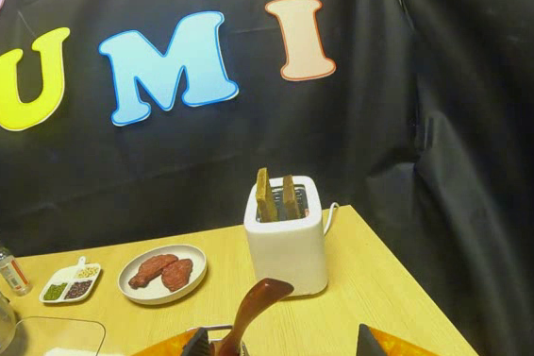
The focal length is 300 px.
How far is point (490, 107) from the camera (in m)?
0.592
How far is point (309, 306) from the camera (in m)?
0.456
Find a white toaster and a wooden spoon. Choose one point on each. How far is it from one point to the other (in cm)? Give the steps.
White toaster: at (286, 242), depth ≈ 44.3 cm
Wooden spoon: at (265, 294), depth ≈ 26.6 cm
Difference in the image plane ≈ 3.9 cm
Depth difference = 44.3 - 26.6 = 17.7 cm
Straight-line distance = √(difference in the image plane² + depth difference²) = √(3.9² + 17.7²) = 18.1 cm
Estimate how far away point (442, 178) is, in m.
0.788
